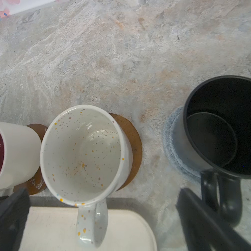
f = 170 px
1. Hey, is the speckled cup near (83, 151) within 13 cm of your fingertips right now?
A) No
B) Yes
A)
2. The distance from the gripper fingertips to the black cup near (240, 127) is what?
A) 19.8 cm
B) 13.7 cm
A)
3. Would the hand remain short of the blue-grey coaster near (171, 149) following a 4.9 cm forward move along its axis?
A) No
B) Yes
B)
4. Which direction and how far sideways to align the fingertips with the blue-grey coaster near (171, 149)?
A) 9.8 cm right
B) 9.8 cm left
A)
